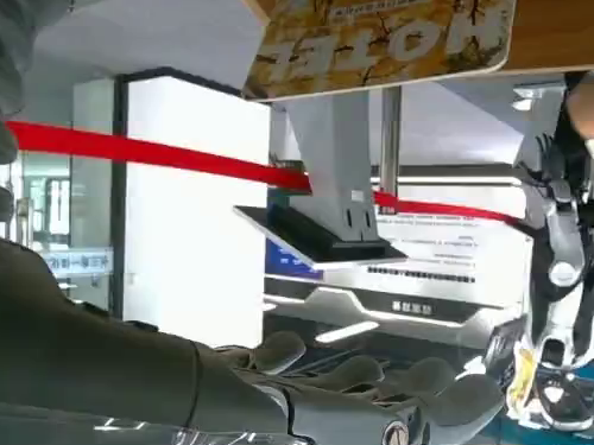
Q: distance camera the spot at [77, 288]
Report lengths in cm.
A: 371.4cm, roughly.
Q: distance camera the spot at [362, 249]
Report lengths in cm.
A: 142.6cm, roughly.
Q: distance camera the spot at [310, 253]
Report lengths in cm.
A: 130.3cm, roughly.
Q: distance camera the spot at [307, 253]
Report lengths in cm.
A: 129.8cm, roughly.
